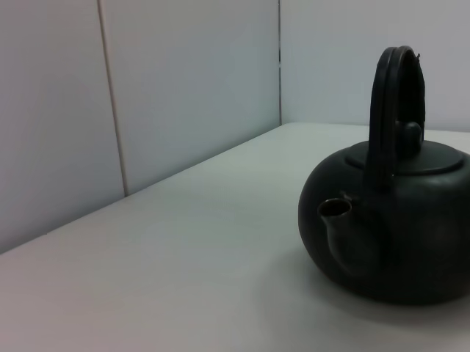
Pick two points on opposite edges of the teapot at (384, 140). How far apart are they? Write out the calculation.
True size ≈ 15.1 cm
Opposite edges: (384, 51), (384, 301)
Size in pixels = 301 - 51 = 250 px
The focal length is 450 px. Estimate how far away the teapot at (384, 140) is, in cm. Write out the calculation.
Depth = focal length × true size / size in pixels = 450 × 15.1 / 250 = 27.2 cm
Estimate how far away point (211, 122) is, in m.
0.628
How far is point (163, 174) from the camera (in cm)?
55.9
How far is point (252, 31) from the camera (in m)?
0.685
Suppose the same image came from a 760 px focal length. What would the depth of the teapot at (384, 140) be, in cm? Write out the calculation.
Depth = focal length × true size / size in pixels = 760 × 15.1 / 250 = 45.9 cm
